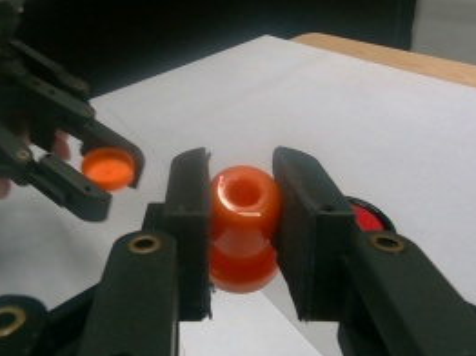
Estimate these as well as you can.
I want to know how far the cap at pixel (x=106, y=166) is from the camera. I'd estimate 20.2 cm.
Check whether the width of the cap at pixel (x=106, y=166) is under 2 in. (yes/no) Yes
